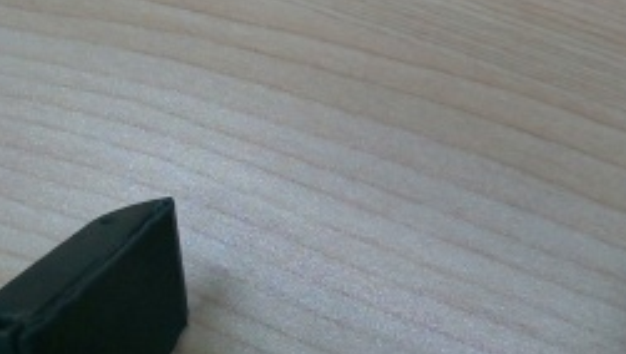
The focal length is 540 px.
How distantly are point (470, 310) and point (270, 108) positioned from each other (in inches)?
2.35

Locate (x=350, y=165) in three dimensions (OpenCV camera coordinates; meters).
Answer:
(0.008, -0.002, 0.112)

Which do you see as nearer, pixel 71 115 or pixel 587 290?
pixel 587 290

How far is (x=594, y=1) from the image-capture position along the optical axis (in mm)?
123

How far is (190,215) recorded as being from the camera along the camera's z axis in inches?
4.39

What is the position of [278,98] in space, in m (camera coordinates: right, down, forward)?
(-0.007, -0.017, 0.122)

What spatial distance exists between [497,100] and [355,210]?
0.04m

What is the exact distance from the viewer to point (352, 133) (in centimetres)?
11.5

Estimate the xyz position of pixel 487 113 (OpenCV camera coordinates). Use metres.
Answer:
(0.038, -0.014, 0.113)

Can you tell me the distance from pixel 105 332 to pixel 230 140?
56 millimetres

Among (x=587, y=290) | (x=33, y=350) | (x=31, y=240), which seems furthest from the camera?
(x=31, y=240)

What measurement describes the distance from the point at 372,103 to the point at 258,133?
0.03 meters

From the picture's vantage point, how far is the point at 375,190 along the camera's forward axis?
0.355 ft

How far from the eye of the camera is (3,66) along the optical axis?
0.444ft

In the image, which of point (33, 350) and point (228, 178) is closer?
point (33, 350)

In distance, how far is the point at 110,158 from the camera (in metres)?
0.12

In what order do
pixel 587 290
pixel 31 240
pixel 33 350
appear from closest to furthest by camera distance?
pixel 33 350 < pixel 587 290 < pixel 31 240

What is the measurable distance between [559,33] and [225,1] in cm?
8.1

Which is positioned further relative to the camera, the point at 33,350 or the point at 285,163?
the point at 285,163

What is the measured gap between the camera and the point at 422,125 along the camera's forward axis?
11.4 cm

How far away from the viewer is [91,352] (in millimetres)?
67

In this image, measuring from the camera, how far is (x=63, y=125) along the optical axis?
125mm

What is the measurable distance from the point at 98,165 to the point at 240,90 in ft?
0.11
